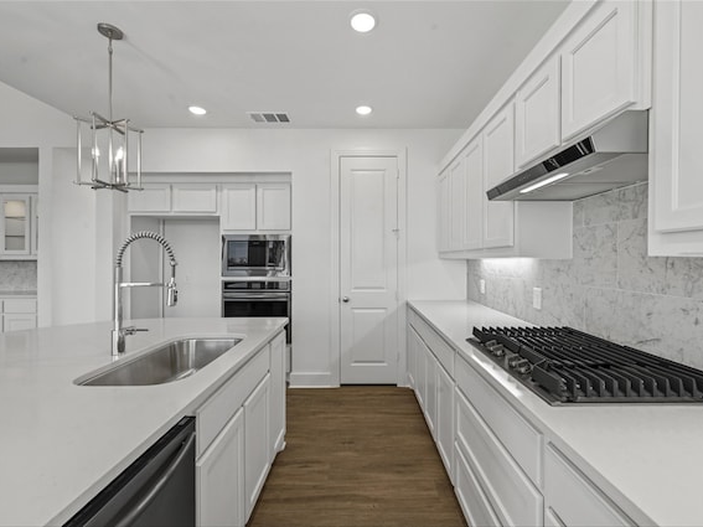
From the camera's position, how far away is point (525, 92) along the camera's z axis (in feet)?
5.94

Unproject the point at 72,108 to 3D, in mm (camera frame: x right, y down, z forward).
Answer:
(-2658, -1481, 3691)

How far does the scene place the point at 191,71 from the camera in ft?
9.52

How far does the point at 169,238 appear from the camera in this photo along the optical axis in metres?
4.78

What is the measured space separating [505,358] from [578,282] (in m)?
0.81

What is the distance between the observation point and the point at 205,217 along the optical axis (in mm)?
4474

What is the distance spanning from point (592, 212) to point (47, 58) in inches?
148

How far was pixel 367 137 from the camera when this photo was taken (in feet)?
13.3

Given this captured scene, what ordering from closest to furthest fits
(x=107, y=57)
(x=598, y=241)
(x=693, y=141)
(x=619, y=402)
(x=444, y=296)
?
(x=693, y=141), (x=619, y=402), (x=598, y=241), (x=107, y=57), (x=444, y=296)

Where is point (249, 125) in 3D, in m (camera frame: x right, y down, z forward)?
(-1.07, -1.46, 4.04)

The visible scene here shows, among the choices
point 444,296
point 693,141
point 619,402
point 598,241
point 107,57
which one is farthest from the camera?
point 444,296

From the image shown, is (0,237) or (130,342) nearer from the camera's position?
(130,342)

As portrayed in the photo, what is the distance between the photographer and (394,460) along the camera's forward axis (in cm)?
252

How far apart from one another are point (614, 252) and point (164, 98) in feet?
11.9

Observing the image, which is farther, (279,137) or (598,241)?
(279,137)

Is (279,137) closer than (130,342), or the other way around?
(130,342)

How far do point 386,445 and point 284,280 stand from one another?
2060 millimetres

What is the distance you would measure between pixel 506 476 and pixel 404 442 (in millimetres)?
1582

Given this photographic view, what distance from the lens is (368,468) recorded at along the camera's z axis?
8.00 ft

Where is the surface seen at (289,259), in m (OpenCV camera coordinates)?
(-0.68, -0.04, 4.16)

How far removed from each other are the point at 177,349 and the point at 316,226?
7.34 feet

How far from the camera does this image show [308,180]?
13.4 ft

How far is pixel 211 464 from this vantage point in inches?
53.1
